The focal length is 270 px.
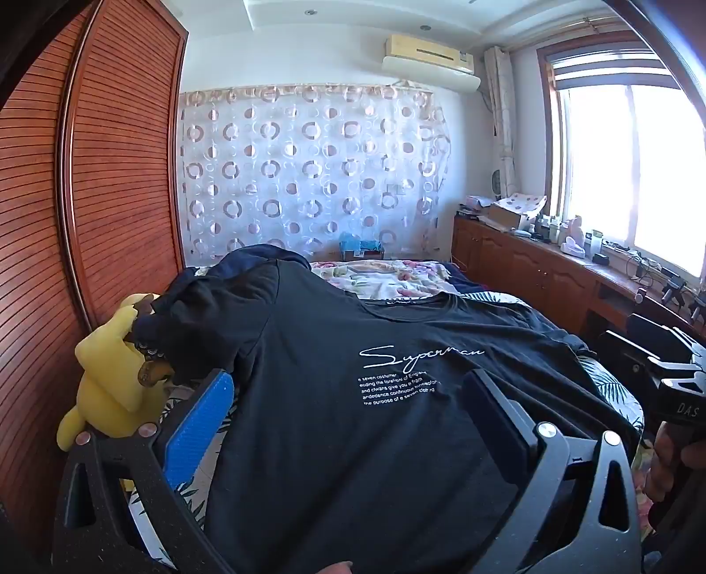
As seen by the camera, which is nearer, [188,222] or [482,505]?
[482,505]

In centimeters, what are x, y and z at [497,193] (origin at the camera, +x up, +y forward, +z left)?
(88.4, 195.5, -129.1)

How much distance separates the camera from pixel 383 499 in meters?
0.17

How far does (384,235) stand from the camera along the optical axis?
2.10 meters

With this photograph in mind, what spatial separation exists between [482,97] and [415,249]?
1.57 meters

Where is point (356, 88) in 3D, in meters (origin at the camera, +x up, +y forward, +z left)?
(1.585, 1.626, -0.083)

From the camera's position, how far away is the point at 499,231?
159.7 cm

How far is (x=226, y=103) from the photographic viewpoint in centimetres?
148.2

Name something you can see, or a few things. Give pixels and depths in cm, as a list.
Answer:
- black T-shirt (353, 398): 28.9 cm

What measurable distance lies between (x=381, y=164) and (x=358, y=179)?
208mm

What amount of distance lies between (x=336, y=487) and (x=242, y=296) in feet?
0.81

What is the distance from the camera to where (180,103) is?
1.35 meters

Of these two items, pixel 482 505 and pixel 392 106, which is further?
pixel 392 106

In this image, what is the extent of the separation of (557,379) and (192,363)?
45.0cm

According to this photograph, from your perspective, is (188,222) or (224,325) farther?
(188,222)

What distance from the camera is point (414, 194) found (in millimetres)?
1992

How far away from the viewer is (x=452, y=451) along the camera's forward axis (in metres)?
0.21

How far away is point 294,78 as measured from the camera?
1522 millimetres
